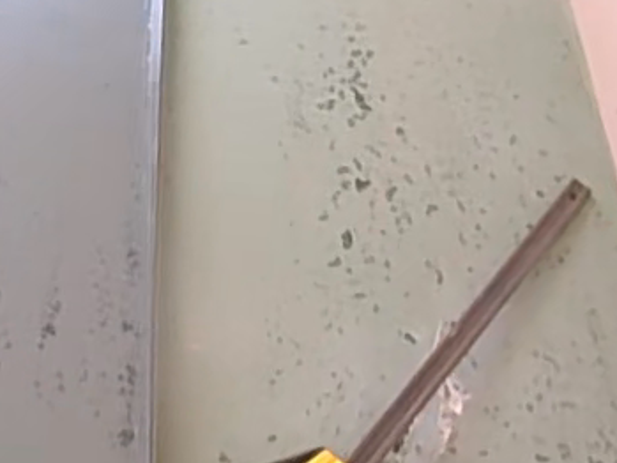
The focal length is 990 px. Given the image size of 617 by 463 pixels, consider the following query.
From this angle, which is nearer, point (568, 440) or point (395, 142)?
point (568, 440)

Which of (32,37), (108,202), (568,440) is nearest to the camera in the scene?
(568,440)

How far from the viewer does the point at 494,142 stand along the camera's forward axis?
78.5 centimetres

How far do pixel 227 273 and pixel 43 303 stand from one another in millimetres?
127

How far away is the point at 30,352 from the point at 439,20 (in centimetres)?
44.9

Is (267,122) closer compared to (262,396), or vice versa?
(262,396)

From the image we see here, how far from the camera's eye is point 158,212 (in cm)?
70.1

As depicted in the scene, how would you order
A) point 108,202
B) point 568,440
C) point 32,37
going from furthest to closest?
point 32,37
point 108,202
point 568,440

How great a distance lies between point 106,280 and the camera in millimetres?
672

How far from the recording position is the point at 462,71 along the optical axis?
2.713 ft

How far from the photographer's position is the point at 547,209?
2.446ft

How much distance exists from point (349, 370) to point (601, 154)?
278 mm

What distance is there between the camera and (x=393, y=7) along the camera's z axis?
86.6 cm

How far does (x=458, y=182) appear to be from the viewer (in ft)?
2.486

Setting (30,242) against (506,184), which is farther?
(506,184)

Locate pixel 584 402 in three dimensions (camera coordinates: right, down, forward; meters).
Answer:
(0.180, 0.112, 0.652)

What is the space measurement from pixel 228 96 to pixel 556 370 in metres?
0.323

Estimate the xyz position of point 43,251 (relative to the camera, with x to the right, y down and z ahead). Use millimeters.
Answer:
(-184, 14, 679)

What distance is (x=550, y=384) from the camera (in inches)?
25.94

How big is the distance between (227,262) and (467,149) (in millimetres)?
216

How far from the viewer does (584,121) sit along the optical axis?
80.7 cm

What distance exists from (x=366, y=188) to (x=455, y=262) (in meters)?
0.089

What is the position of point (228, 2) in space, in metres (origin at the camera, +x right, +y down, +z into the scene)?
(-0.067, -0.190, 0.843)
